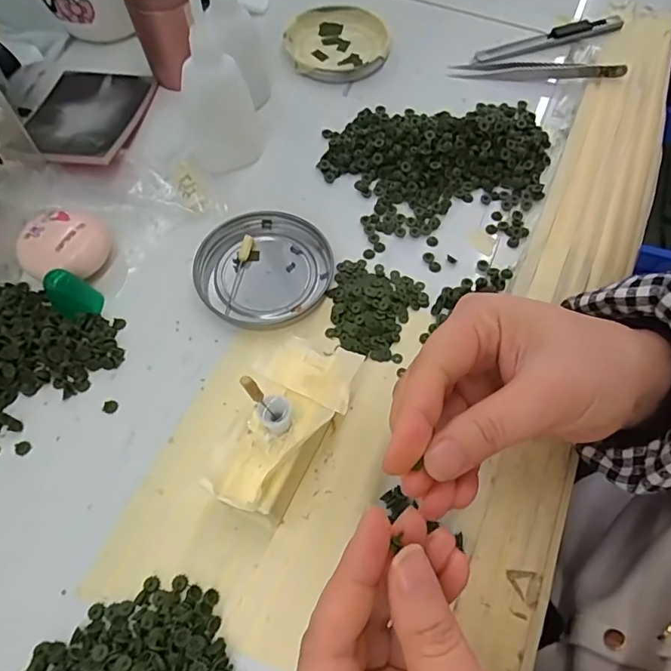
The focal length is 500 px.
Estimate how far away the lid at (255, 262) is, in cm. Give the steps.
Edges: (192, 270), (335, 270)
Real size ≈ 8.5 cm
Size in the image = 335 - 192 = 143 px
Distance from the camera = focal length × real size / size in the image = 500 × 8.5 / 143 = 29.7 cm
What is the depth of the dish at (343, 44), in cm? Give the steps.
Edges: (283, 44), (390, 44)
Real size ≈ 8.3 cm
Size in the image = 390 - 283 = 107 px
Distance from the camera = focal length × real size / size in the image = 500 × 8.3 / 107 = 38.8 cm
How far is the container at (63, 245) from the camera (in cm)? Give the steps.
Edges: (15, 244), (112, 244)
Real size ≈ 5.6 cm
Size in the image = 112 - 15 = 97 px
Distance from the camera = focal length × real size / size in the image = 500 × 5.6 / 97 = 28.9 cm
